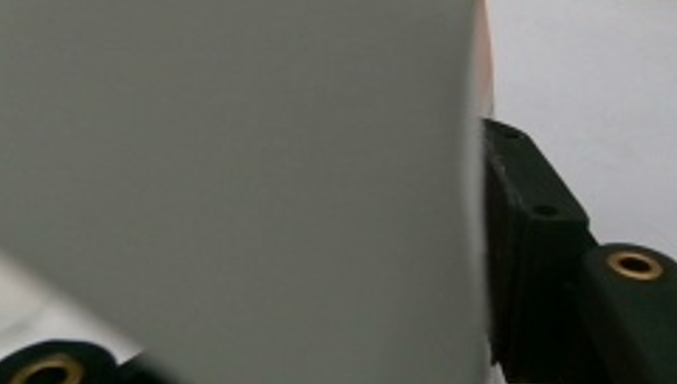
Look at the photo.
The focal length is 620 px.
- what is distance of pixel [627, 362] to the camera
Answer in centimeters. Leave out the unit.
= 5.7
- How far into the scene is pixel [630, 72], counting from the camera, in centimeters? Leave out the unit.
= 32.2
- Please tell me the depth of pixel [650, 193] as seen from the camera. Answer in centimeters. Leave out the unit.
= 25.8
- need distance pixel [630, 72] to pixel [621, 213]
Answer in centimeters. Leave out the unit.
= 11.0
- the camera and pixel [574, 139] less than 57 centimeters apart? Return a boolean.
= true
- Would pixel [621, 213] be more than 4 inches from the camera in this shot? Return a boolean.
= true
